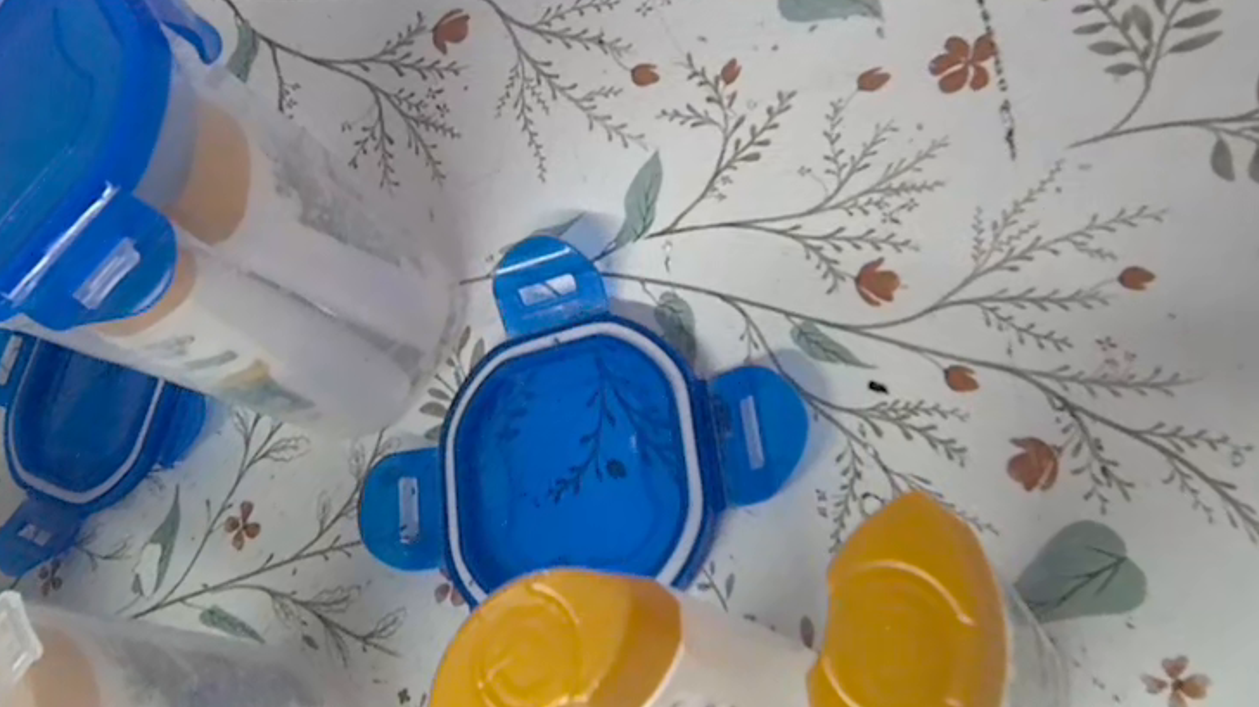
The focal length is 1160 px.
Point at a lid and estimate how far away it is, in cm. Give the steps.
Position in the image: (915, 649)
Endpoints: (823, 640), (1006, 675)
Apparent span = sqrt((1006 - 823)**2 + (675 - 640)**2) = 186 px
Actual span ~ 2.5 cm
Distance from the camera = focal length * actual span / apparent span = 1160 * 2.5 / 186 = 15.6 cm
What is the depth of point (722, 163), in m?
0.34
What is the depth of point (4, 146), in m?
0.26
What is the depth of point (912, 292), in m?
0.30
